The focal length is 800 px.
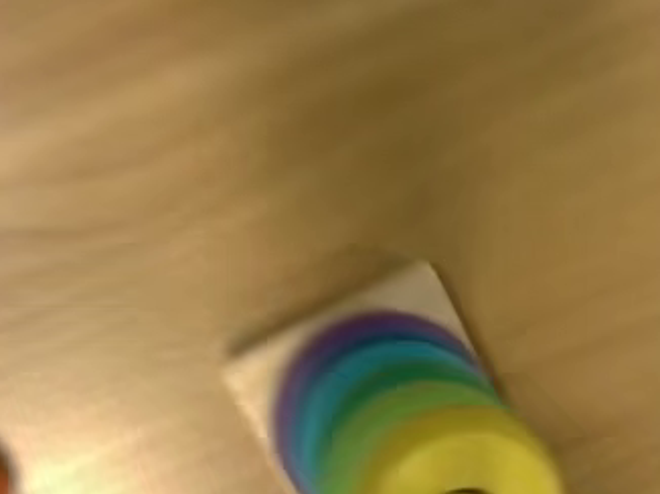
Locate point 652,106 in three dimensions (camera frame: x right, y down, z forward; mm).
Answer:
(131, -57, 317)

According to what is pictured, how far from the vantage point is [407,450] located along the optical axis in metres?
0.167

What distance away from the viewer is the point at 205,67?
0.971ft

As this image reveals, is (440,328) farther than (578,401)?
No

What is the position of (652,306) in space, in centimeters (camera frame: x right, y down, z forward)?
(13.4, 2.4, 31.7)

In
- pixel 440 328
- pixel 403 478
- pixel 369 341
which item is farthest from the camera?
pixel 440 328

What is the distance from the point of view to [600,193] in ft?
1.032

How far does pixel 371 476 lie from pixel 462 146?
0.168m

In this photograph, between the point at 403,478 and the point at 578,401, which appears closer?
the point at 403,478

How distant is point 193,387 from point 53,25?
135 millimetres

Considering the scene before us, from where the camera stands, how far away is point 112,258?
0.958 feet

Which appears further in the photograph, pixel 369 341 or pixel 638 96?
pixel 638 96

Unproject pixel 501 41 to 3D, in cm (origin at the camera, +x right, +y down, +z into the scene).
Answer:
(6.6, -7.8, 30.9)

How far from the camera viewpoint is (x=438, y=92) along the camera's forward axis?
0.306 metres

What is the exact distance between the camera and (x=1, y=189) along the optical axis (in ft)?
0.944

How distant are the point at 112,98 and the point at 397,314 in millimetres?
126

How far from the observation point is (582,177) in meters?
0.313

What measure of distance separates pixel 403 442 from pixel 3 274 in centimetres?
17.7

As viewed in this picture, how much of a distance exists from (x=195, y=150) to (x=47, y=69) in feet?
0.182

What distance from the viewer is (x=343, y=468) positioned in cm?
18.9

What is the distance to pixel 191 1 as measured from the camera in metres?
0.295

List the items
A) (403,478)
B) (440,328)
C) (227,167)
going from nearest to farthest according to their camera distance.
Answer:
(403,478)
(440,328)
(227,167)

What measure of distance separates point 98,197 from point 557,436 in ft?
0.653
